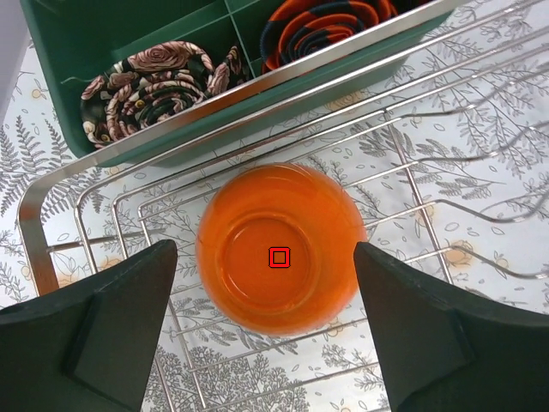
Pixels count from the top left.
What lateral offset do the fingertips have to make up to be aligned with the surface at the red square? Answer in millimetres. right by 7
